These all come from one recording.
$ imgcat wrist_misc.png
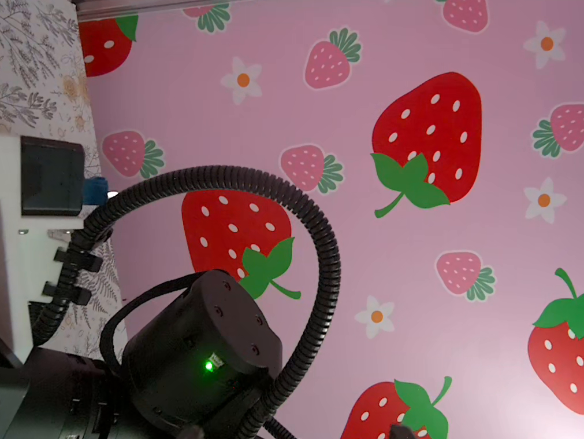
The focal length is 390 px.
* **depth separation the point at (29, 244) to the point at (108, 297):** 339 mm.
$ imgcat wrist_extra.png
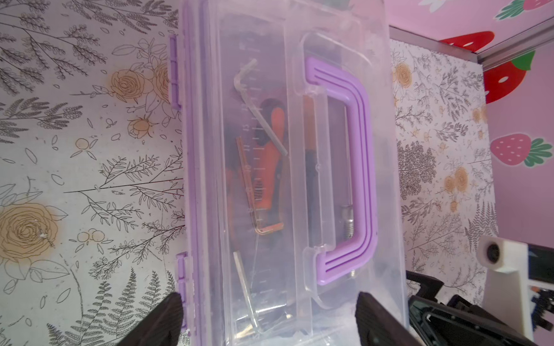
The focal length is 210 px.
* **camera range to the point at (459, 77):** 442 mm.
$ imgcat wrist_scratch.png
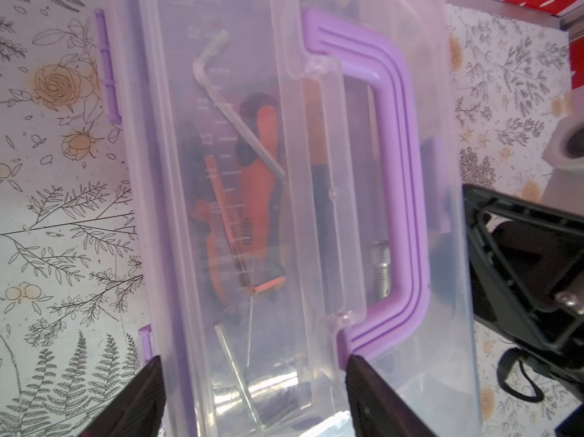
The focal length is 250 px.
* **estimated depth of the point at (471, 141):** 341 mm.
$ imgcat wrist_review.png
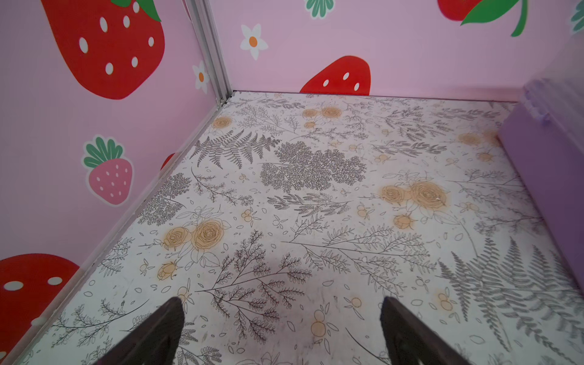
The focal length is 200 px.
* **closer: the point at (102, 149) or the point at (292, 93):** The point at (102, 149).
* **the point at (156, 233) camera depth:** 261 mm.
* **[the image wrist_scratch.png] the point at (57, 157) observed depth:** 152 mm.
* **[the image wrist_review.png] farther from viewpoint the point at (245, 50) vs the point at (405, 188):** The point at (245, 50).
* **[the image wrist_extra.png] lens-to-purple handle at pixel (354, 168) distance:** 144 mm.
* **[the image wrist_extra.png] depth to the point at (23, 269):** 159 mm.
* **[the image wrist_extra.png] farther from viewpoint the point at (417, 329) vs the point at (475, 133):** The point at (475, 133).
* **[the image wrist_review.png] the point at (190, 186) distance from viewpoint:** 307 mm.
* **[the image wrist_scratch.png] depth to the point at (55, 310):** 147 mm.
